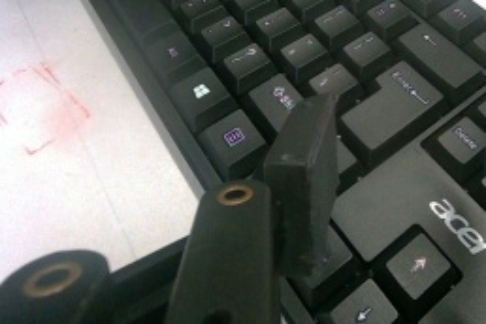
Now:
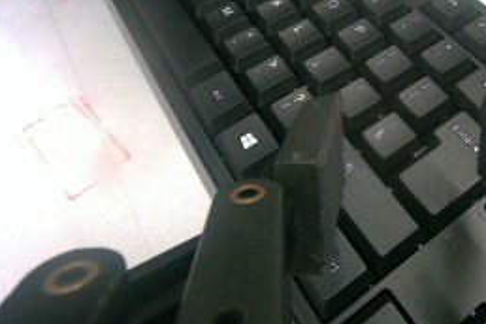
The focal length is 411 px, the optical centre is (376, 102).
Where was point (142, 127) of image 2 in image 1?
[102, 88]
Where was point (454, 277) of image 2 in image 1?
[390, 203]
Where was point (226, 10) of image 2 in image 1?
out of view
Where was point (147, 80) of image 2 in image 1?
[108, 46]
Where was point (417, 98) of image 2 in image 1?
[361, 50]
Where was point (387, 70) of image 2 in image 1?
[334, 27]
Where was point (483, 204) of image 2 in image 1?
[419, 141]
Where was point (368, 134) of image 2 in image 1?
[313, 82]
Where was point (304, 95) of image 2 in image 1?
[255, 50]
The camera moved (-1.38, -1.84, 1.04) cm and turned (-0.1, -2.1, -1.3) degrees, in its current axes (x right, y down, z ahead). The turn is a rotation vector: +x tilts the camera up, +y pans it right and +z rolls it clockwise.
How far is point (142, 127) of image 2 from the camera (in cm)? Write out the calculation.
Same point in image 1: (102, 88)
Lens distortion: small
With the camera's turn undone = (102, 88) rotated by (0.1, 2.1, 1.3) degrees = (124, 82)
Parallax in y = 82 - 127 = -45 px
Pixels from centre = 82 - 102 = -20 px
Depth = (focal length × move down - pixels from centre × move ahead) / parallax = (411 × (-1.84) - (-20) × 1.04) / (-45) = (-756.24 - (-20.8)) / (-45) = -735.44 / (-45) = 16.3 cm
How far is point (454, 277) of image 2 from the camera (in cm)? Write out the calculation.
Same point in image 1: (390, 203)
Lens distortion: small
With the camera's turn undone = (390, 203) rotated by (0.1, 2.1, 1.3) degrees = (403, 203)
Parallax in y = 203 - 277 = -74 px
Pixels from centre = 203 - 102 = 101 px
Depth = (focal length × move down - pixels from centre × move ahead) / parallax = (411 × (-1.84) - 101 × 1.04) / (-74) = (-756.24 - 105.04) / (-74) = -861.28 / (-74) = 11.6 cm
